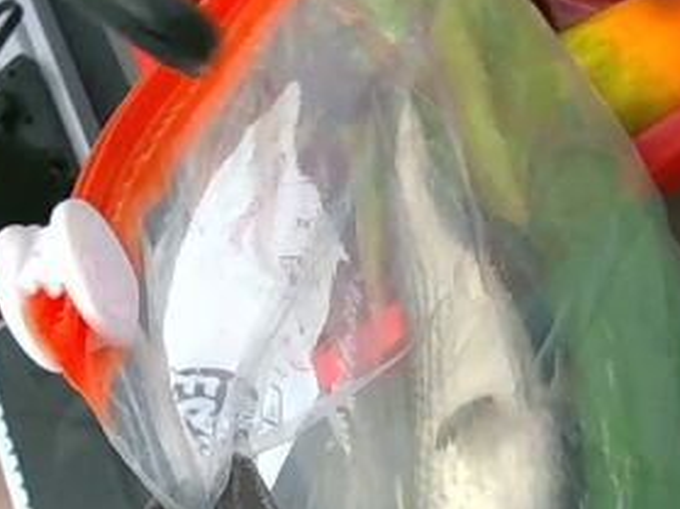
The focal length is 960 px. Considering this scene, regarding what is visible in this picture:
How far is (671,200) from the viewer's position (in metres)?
0.38

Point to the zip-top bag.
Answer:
[437,242]

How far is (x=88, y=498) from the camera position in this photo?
47.8 centimetres

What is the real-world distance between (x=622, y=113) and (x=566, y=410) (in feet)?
0.48

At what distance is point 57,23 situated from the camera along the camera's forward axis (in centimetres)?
59.2

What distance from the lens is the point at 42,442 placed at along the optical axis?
50.3 cm

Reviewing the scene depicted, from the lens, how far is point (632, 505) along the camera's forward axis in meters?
0.22

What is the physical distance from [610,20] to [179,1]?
29.4 centimetres

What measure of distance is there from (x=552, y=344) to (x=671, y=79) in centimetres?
14.9

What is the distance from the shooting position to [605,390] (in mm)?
227

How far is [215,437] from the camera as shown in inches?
5.48

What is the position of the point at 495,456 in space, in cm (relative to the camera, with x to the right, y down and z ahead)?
(3.3, 4.4, 20.8)

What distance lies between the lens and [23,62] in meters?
0.58

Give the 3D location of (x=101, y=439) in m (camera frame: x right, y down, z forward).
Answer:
(-0.125, 0.097, 0.484)
